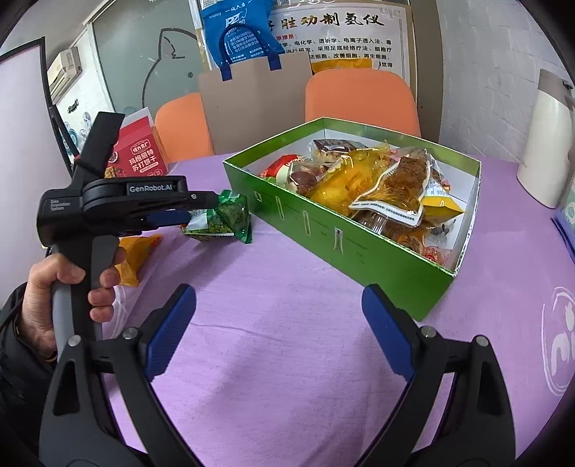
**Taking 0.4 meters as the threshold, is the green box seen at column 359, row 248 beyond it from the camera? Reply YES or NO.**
NO

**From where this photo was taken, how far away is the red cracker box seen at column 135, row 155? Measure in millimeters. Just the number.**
399

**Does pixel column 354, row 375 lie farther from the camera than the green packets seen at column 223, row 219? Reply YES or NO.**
NO

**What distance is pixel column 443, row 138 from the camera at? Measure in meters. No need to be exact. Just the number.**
0.75

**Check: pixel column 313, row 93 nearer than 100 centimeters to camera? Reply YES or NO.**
YES

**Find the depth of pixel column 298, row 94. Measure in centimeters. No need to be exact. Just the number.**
66

